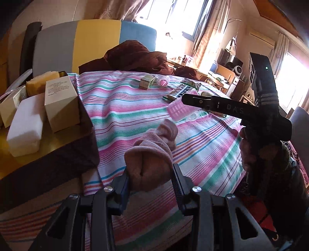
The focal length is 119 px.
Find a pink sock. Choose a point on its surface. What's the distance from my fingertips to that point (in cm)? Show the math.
Where the fingertips would meet: pixel (151, 166), depth: about 13.1 cm
Pink sock: pixel (149, 162), depth: about 10.3 cm
Forward = object depth - fingertip depth = 10.3 - 13.1 = -2.8 cm
Right of the fingertips: about -0.2 cm
Down from the fingertips: about -1.1 cm
Total distance = sqrt(forward^2 + right^2 + down^2) = sqrt((-2.8)^2 + (-0.2)^2 + (-1.1)^2) = 3.0 cm
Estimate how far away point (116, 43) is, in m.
0.72
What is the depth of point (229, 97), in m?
2.03
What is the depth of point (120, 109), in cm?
22.5
